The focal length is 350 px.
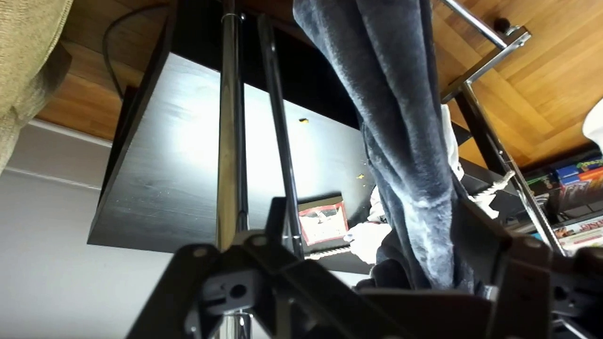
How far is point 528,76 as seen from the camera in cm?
111.8

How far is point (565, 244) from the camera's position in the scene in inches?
57.33

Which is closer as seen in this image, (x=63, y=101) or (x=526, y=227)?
(x=526, y=227)

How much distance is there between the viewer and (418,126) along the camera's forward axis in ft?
0.67

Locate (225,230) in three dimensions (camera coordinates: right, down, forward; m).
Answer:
(-0.058, 0.045, 0.257)

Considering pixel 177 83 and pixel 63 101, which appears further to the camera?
pixel 63 101

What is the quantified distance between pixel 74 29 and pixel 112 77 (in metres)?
0.13

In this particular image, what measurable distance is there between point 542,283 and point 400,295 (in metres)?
0.04

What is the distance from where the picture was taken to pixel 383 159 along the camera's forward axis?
277mm

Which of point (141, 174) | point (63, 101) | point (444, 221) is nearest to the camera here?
point (444, 221)

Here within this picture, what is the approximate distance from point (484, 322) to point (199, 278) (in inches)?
2.90

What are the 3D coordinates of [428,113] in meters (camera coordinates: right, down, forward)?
(0.074, -0.034, 0.205)

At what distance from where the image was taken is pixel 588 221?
1.47 metres

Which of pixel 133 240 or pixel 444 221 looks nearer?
pixel 444 221

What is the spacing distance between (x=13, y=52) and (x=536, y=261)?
0.48 meters

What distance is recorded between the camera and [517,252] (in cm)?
10.8

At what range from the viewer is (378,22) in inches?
9.19

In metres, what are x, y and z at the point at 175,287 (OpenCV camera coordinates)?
(-0.034, 0.031, 0.092)

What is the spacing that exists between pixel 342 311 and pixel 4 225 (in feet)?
3.31

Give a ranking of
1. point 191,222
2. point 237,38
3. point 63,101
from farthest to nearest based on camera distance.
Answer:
point 63,101 > point 191,222 > point 237,38

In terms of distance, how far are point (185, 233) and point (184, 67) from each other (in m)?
0.42

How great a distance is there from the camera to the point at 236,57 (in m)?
0.37

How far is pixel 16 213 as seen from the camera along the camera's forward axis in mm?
825
